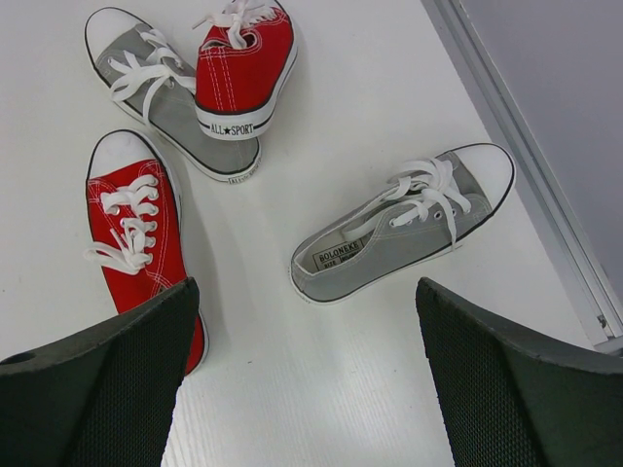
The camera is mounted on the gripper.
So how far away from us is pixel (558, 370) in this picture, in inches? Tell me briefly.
The camera sees pixel (558, 370) at a depth of 2.5 in.
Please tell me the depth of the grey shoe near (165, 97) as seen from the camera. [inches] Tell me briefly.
The grey shoe near (165, 97) lies at roughly 14.8 in from the camera.
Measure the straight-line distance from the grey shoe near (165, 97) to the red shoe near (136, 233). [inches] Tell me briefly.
distance from the grey shoe near (165, 97) to the red shoe near (136, 233) is roughly 5.5 in
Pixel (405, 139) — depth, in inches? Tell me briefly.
The camera sees pixel (405, 139) at a depth of 16.6 in.
